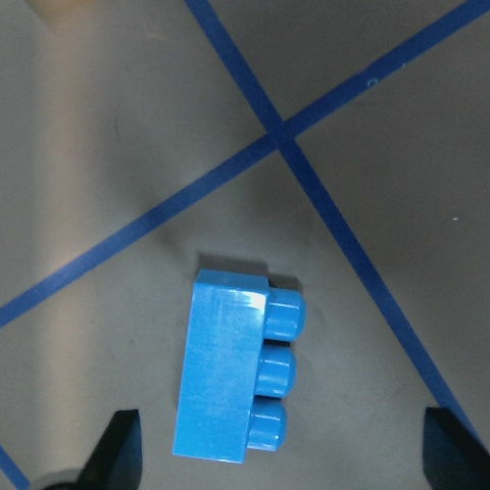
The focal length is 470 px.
Q1. How far does the blue block @ column 237, row 377 sit to either side of the jaws in mm?
A1. left 18

